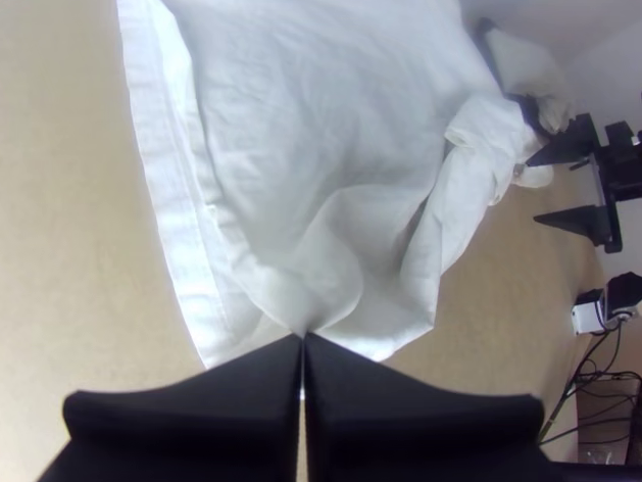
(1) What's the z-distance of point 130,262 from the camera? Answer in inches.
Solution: 8.1
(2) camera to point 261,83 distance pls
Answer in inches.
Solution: 11.7
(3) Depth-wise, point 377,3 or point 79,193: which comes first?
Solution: point 79,193
